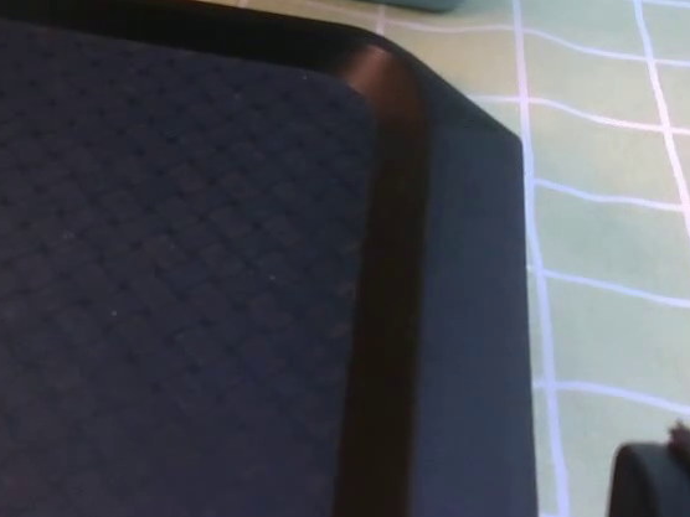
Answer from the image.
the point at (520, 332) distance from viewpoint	26 centimetres
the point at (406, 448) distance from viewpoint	23 centimetres
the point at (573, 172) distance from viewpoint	33 centimetres
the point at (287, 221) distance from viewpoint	30 centimetres
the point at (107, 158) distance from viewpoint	31 centimetres
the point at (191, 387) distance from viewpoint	26 centimetres
